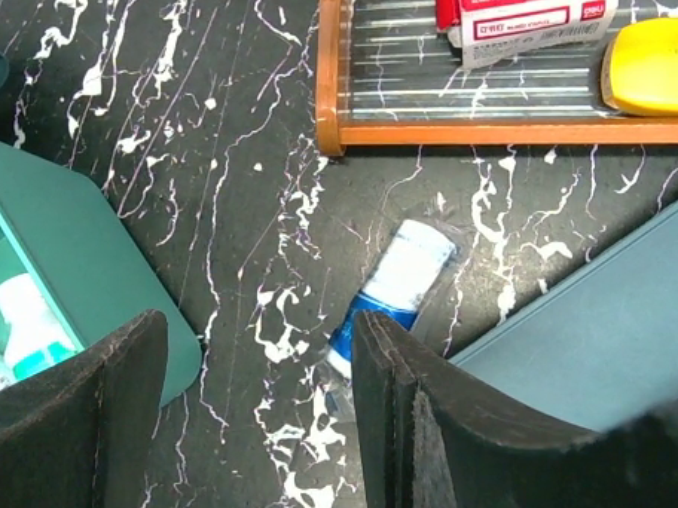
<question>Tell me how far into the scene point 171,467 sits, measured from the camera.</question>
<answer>32.4 centimeters</answer>
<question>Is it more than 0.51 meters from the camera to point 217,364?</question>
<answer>No</answer>
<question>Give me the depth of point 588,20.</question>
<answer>27.9 centimeters</answer>
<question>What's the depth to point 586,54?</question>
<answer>30.7 centimeters</answer>
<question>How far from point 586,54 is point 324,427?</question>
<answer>23.6 centimeters</answer>
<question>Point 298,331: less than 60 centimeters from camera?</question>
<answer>Yes</answer>
